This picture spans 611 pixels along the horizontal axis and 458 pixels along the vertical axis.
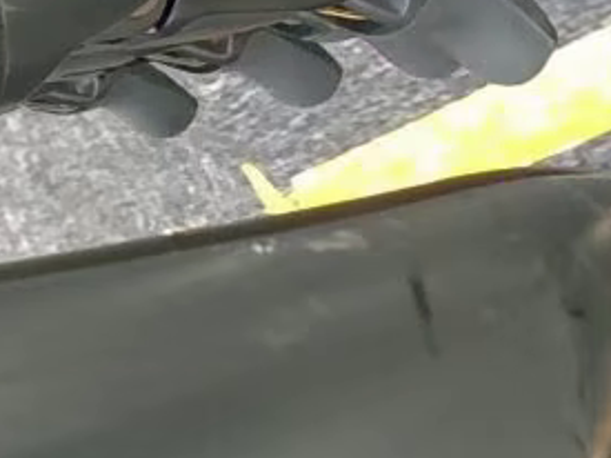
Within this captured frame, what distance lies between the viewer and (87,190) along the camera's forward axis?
954 millimetres

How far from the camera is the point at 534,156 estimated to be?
2.322 ft

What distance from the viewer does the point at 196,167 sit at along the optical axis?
0.878m

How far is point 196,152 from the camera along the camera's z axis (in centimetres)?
87.4
